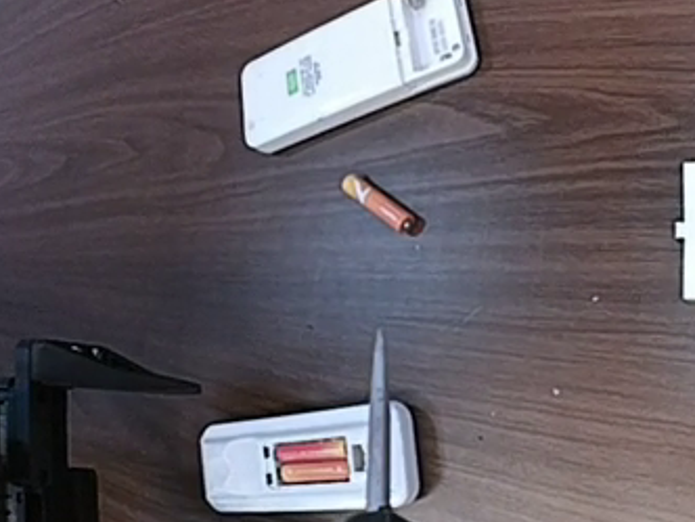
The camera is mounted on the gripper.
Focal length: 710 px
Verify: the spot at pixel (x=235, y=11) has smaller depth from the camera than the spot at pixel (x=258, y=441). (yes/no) No
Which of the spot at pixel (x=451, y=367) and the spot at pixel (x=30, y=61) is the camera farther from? The spot at pixel (x=30, y=61)
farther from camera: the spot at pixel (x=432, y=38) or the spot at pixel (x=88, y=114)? The spot at pixel (x=88, y=114)
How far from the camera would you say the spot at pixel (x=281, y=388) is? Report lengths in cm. About 37.4 cm
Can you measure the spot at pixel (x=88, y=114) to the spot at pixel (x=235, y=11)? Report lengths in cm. About 16.3 cm
